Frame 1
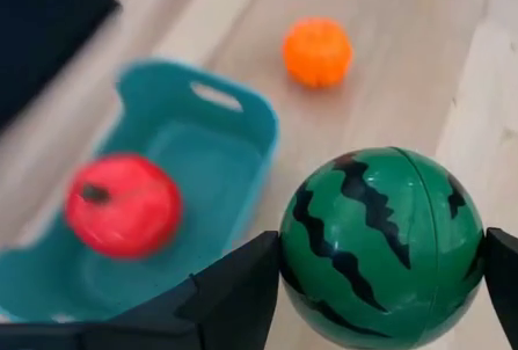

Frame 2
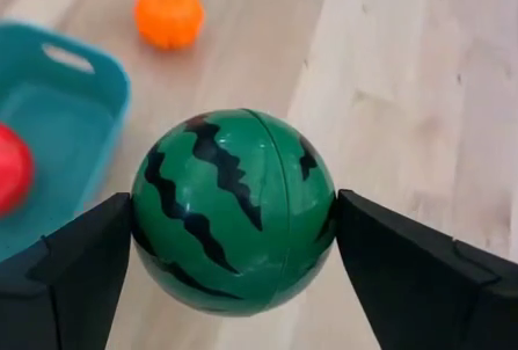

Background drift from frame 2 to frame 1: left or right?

right

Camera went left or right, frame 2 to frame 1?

left

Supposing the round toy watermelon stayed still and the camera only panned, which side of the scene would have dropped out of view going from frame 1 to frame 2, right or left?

left

